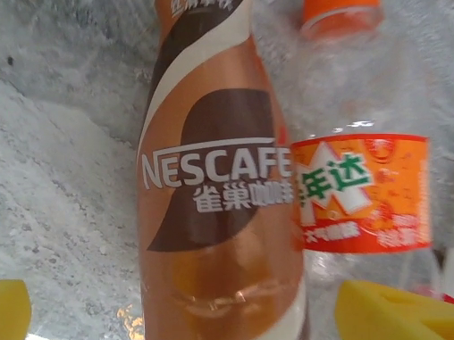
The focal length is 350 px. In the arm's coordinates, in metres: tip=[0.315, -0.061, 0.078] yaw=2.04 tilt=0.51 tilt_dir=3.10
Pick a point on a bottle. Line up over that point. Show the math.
Bottle: pixel (222, 286)
Going straight down, the gripper lands at: (171, 285)
Offset right in the image ≈ 0.013 m
Offset up in the image ≈ 0.001 m
Image right, in the arm's axes = (cos(yaw), sin(yaw)) = (cos(2.04), sin(2.04)) = (-0.452, 0.892)
Image up, in the arm's axes = (-sin(yaw), cos(yaw)) = (-0.892, -0.452)
Move = offset right × image right + offset up × image up = 0.013 × (-0.452, 0.892) + 0.001 × (-0.892, -0.452) = (-0.007, 0.011) m
Goal = tip + move = (0.315, -0.061) + (-0.007, 0.011) = (0.308, -0.050) m
Distance to move = √((-0.007)² + 0.011²) = 0.013 m
Lined up before the move (within 0.02 m)? 0.013 < 0.02, so yes
